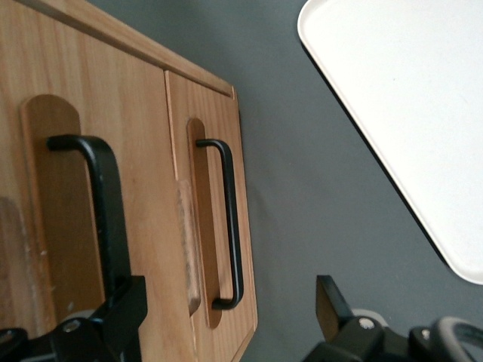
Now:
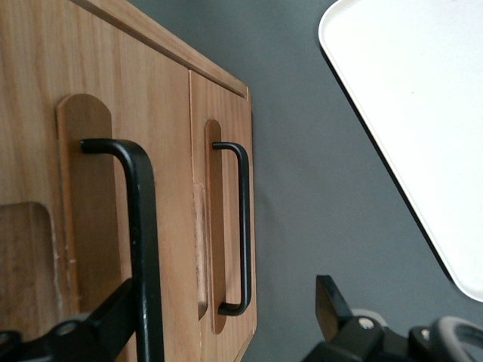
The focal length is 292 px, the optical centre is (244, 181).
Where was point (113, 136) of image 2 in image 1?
[84, 135]
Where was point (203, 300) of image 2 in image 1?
[196, 296]
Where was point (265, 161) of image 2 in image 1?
[255, 158]
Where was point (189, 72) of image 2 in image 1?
[166, 72]
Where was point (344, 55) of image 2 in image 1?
[325, 48]
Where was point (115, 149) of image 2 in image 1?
[78, 144]
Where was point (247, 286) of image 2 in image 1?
[239, 281]
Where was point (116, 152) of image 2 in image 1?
[79, 147]
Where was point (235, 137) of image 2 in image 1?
[221, 135]
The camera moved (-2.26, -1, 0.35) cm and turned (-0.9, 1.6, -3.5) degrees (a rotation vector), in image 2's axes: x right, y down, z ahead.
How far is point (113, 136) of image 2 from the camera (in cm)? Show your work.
In image 1: (84, 135)
Lens distortion: small
With the camera's turn undone = (84, 135) rotated by (0.9, -1.6, 3.5) degrees = (76, 119)
Disparity in x = 76 - 113 = -37 px
Pixels from centre = 76 - 244 = -168 px
Depth = (focal length × move right - pixels from centre × move ahead) / disparity = (292 × (-2.26) - (-168) × 0.35) / (-37) = (-659.92 - (-58.8)) / (-37) = -601.12 / (-37) = 16.2 cm
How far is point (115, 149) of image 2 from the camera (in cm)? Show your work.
In image 1: (78, 144)
Lens distortion: small
With the camera's turn undone = (78, 144) rotated by (0.9, -1.6, 3.5) degrees = (69, 128)
Disparity in x = 69 - 115 = -46 px
Pixels from centre = 69 - 244 = -175 px
Depth = (focal length × move right - pixels from centre × move ahead) / disparity = (292 × (-2.26) - (-175) × 0.35) / (-46) = (-659.92 - (-61.25)) / (-46) = -598.67 / (-46) = 13.0 cm
